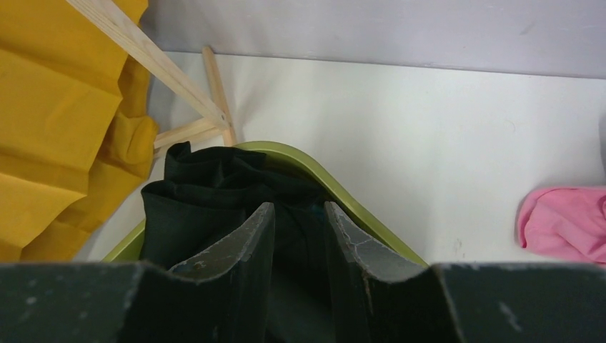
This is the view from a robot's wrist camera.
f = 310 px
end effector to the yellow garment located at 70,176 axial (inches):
4.1
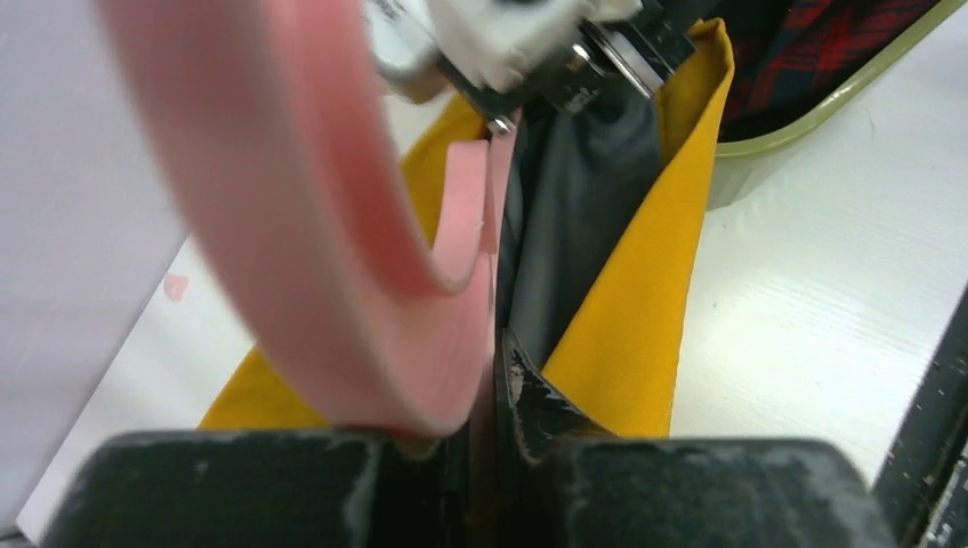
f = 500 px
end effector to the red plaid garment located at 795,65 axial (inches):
7.3
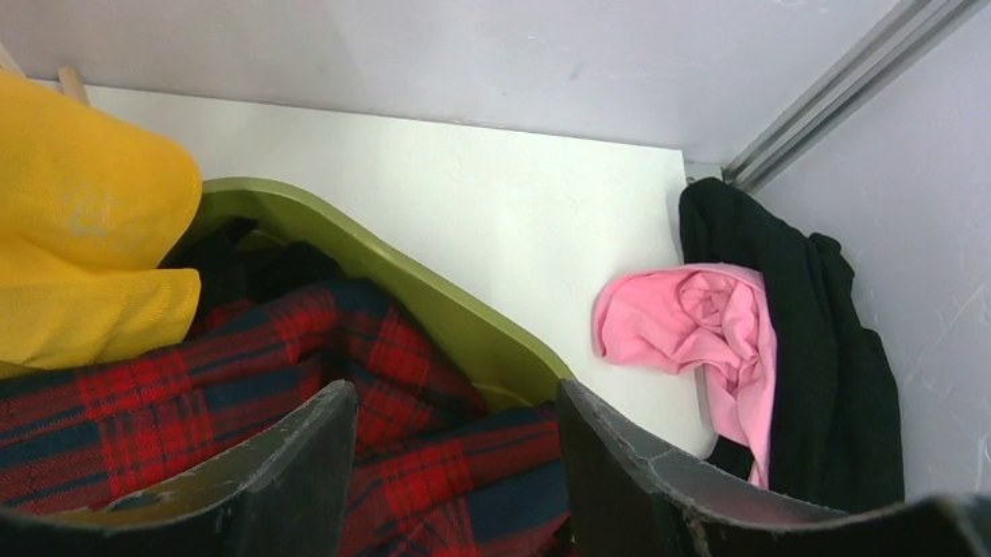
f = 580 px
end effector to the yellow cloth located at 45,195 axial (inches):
2.8
